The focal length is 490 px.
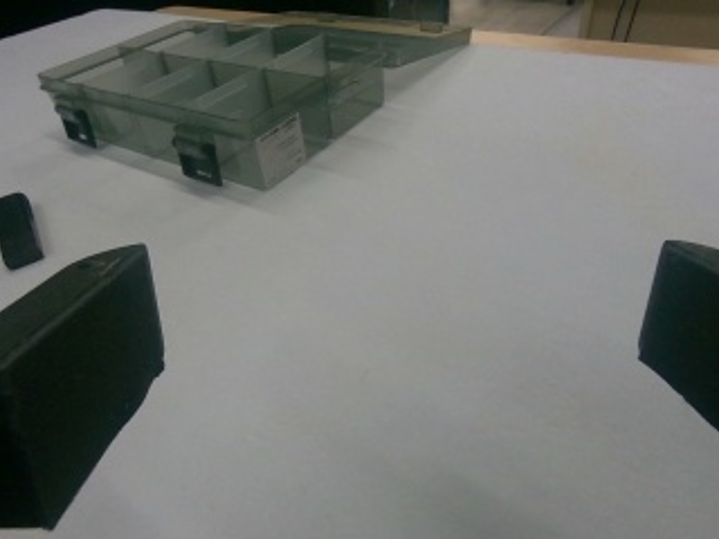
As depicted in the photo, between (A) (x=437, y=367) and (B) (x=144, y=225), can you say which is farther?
(B) (x=144, y=225)

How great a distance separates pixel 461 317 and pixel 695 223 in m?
0.12

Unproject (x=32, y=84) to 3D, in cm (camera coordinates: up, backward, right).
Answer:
(17.0, -44.6, -29.8)

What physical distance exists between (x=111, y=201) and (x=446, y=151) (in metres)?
0.19

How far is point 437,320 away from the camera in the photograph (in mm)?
186

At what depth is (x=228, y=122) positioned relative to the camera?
24.2 cm

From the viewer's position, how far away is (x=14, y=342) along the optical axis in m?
0.06

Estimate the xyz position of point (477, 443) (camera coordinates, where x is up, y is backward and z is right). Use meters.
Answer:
(-0.052, -0.147, 0.036)

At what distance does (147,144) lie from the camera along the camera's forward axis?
301 millimetres

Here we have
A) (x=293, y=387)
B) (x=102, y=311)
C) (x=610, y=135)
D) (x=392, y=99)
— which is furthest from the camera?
(x=392, y=99)

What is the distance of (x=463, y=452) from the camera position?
0.14 metres

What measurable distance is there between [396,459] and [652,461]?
0.07 m

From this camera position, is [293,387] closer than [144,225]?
Yes

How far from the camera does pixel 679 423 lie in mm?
144

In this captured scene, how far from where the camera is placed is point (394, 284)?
203mm

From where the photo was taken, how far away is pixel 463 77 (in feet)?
1.19

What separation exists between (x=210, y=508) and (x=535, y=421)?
100 millimetres
